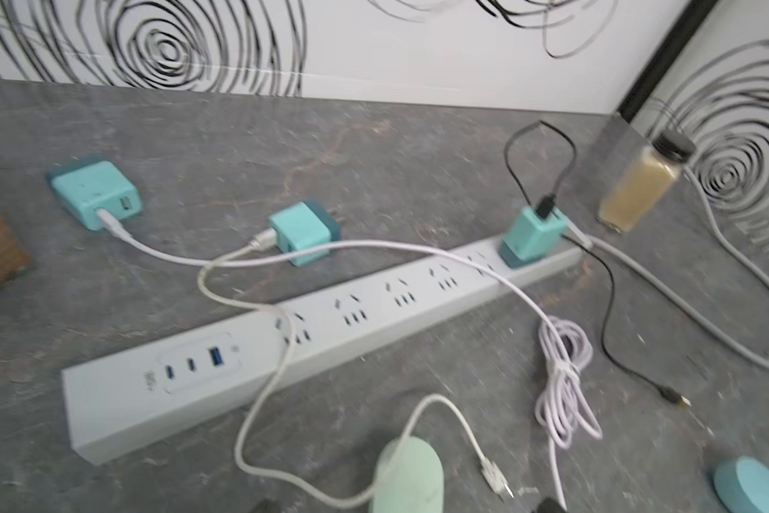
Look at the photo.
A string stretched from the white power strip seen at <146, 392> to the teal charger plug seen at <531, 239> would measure 27.5 centimeters.
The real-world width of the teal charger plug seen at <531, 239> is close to 3.8 centimeters.
